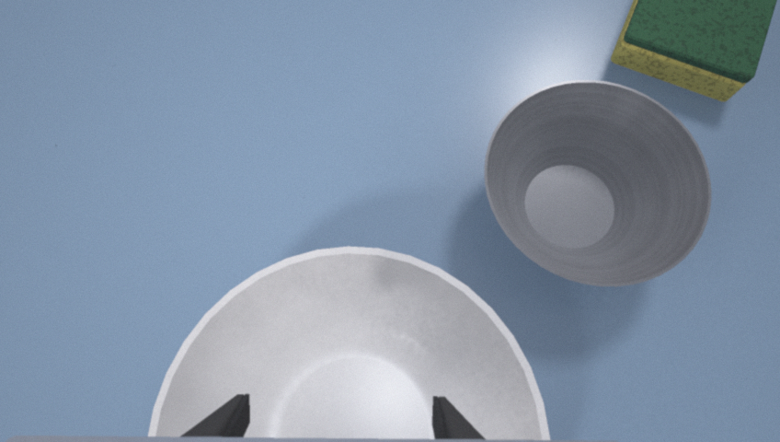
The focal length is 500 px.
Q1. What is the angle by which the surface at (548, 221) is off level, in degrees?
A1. 0

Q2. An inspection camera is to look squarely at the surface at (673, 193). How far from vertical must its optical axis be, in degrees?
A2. 57

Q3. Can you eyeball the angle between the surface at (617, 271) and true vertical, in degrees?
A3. 32

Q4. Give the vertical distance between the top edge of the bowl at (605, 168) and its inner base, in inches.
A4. 1.5

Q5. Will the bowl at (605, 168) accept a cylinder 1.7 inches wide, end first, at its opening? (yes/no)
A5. Yes

